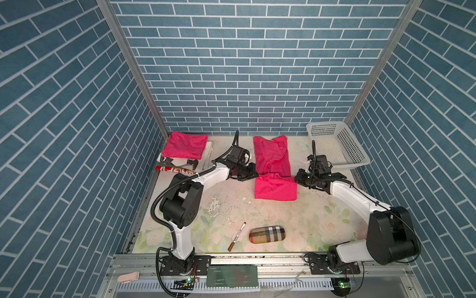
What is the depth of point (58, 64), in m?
0.55
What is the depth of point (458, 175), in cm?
57.3
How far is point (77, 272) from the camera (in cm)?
60.1
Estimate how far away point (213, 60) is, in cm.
88.9
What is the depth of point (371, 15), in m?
0.75
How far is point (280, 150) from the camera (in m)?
1.13
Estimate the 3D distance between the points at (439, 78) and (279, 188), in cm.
72.3
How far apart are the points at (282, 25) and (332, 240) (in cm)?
96.4
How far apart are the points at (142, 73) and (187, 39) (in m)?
0.31
